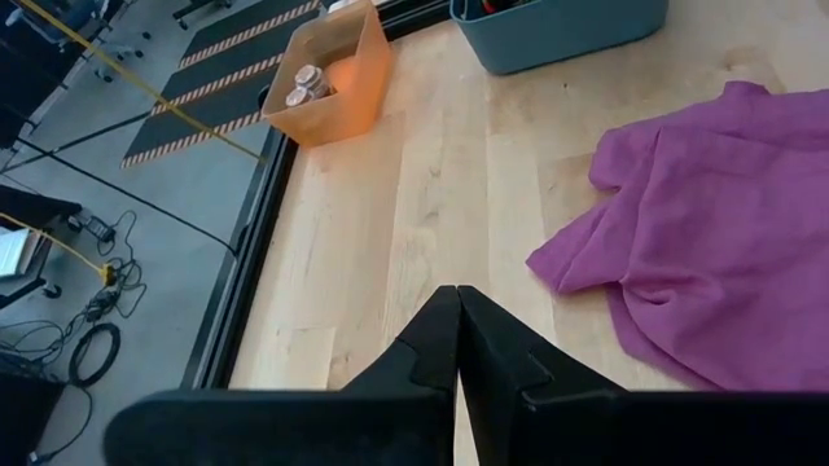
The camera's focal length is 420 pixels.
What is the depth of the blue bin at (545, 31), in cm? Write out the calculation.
Actual span ≈ 16.9 cm
Opposite edges: (466, 37), (644, 37)
Apparent span = 644 − 466 = 178 px
Depth = focal length × actual span ÷ apparent span = 420 × 16.9 ÷ 178 = 39.9 cm
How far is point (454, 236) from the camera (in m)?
0.376
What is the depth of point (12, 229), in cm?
250.0
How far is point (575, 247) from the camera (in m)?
0.302
